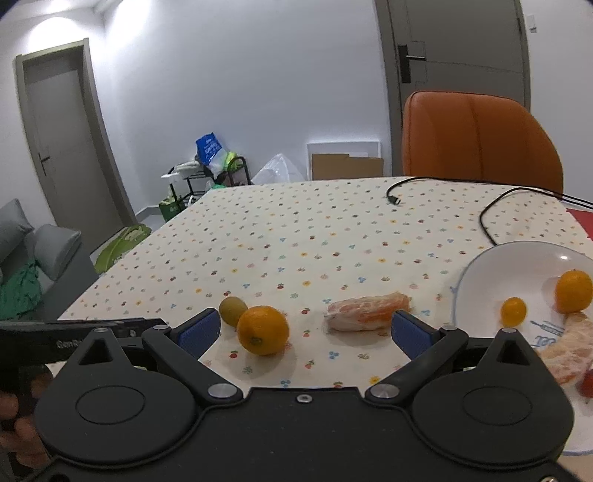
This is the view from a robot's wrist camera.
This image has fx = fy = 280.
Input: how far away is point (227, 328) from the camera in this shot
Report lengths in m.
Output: 0.238 m from the camera.
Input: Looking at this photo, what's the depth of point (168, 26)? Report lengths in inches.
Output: Its depth is about 55.7 in.
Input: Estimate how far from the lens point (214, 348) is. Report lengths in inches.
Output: 8.6 in, roughly.
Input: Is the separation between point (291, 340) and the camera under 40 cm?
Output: yes
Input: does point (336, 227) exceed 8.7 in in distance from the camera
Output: yes
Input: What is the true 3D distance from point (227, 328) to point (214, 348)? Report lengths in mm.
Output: roughly 24 mm
